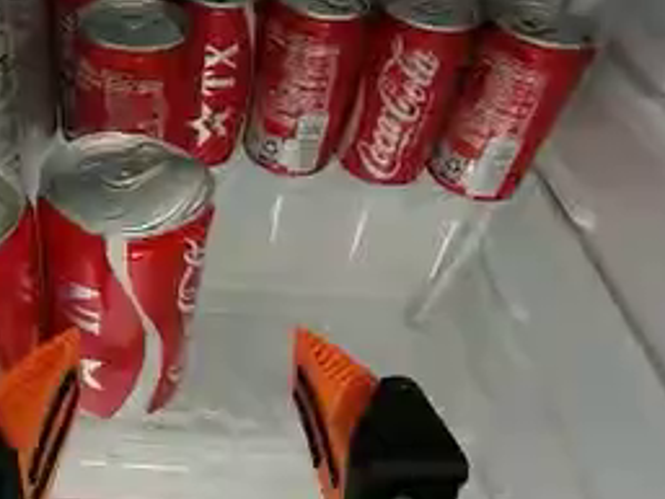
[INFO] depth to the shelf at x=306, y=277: 48 centimeters
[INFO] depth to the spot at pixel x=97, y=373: 22 centimeters
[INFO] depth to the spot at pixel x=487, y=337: 47 centimeters
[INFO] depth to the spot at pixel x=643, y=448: 33 centimeters
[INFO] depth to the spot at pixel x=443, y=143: 39 centimeters
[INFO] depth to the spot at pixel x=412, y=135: 37 centimeters
